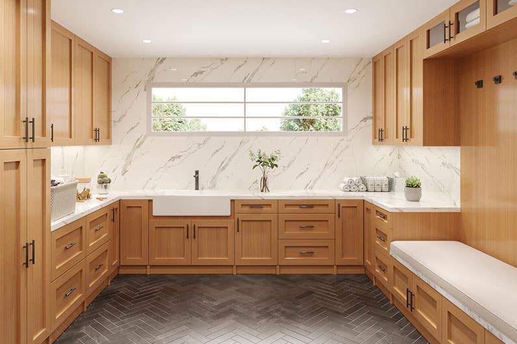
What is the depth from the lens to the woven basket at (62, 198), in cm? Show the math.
Edges: (75, 180), (51, 221)
Actual size across the view ~ 36.9 cm
Apparent size = sqrt((75 - 51)**2 + (221 - 180)**2) = 48 px
Focal length ~ 400 px
Distance from the camera = focal length * actual size / apparent size = 400 * 36.9 / 48 = 307.5 cm
